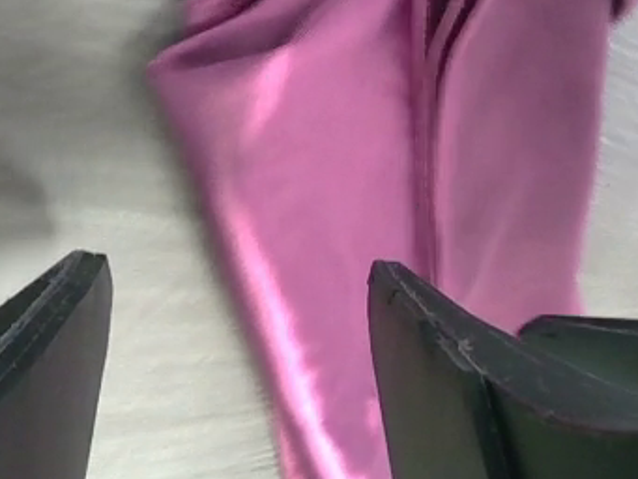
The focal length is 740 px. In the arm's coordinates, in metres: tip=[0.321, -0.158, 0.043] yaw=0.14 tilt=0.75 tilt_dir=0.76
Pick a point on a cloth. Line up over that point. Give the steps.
Cloth: pixel (382, 90)
Where the gripper would land: (153, 212)
Offset right in the picture ≈ 0.068 m
Offset up in the picture ≈ 0.018 m
Picture right, in the arm's axes = (cos(yaw), sin(yaw)) = (cos(0.14), sin(0.14)) = (0.990, 0.140)
Picture up, in the arm's axes = (-sin(yaw), cos(yaw)) = (-0.140, 0.990)
Move = offset right * picture right + offset up * picture up = 0.068 * (0.990, 0.140) + 0.018 * (-0.140, 0.990) = (0.065, 0.027) m
Goal = tip + move = (0.321, -0.158) + (0.065, 0.027) = (0.386, -0.131) m
Length of the move = sqrt(0.065^2 + 0.027^2) = 0.070 m
Already lined up (within 0.02 m)? 0.070 >= 0.02, so no
